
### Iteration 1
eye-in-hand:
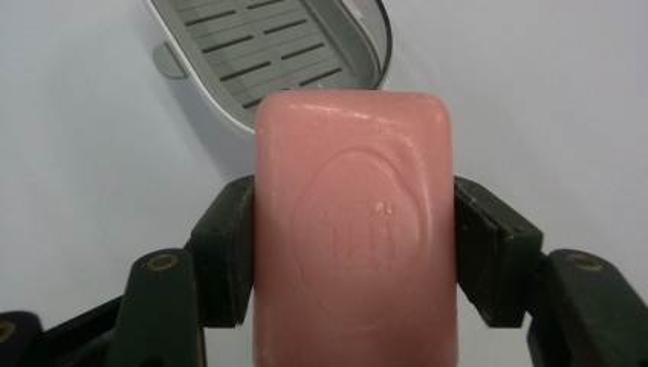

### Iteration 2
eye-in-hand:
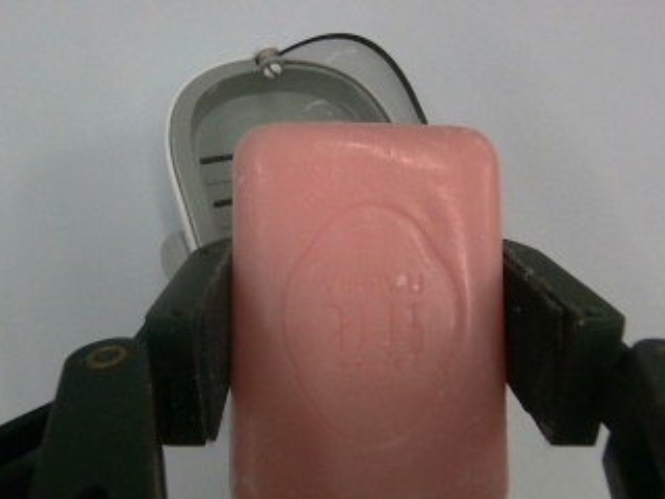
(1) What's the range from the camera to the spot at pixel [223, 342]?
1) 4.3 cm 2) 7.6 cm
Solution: 2
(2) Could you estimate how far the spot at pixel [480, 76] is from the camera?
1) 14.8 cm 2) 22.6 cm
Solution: 2
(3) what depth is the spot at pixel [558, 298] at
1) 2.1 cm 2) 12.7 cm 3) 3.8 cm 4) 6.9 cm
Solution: 4
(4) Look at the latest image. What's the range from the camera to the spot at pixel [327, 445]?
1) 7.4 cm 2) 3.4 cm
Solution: 1
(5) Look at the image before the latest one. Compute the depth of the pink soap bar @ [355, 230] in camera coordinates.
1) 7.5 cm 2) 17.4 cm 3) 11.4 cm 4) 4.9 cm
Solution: 1
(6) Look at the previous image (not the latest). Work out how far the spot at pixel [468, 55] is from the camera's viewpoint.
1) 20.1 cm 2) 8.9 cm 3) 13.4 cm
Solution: 1
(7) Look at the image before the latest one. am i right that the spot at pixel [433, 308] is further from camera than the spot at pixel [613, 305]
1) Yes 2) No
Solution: 1
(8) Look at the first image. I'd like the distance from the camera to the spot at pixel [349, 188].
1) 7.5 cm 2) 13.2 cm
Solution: 1
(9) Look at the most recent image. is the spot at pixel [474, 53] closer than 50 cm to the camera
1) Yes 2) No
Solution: 1
